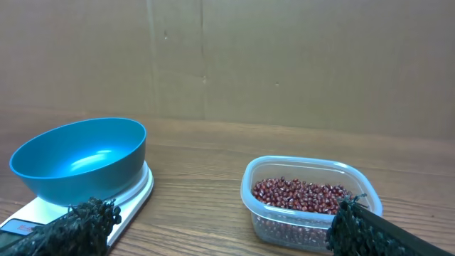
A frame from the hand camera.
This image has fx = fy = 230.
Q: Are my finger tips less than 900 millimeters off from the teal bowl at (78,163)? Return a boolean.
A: true
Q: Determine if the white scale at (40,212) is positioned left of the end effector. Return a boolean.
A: true
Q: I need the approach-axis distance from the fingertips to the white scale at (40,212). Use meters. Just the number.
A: 0.162
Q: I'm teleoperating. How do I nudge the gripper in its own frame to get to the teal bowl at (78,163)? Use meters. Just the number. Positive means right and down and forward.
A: -0.245, 0.141, 0.246
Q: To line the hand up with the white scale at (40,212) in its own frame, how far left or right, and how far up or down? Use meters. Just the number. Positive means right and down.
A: -0.254, 0.164
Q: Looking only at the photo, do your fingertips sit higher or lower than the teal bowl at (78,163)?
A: lower
